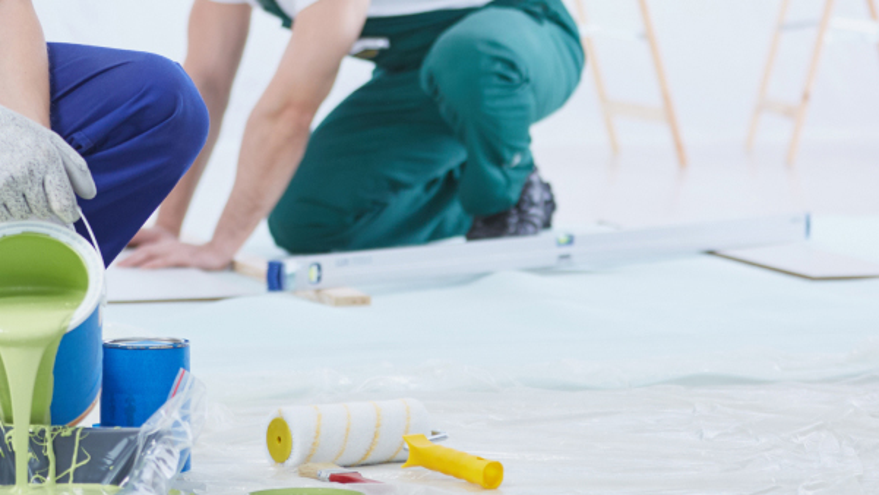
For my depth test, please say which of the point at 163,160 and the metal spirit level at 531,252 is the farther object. The metal spirit level at 531,252
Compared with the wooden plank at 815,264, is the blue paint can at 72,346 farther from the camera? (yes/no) No
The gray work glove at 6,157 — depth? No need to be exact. 213cm
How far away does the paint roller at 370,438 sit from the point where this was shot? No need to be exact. 248cm
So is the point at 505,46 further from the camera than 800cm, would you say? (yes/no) No
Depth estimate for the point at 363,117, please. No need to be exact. 432cm
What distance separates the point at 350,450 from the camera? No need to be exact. 247cm
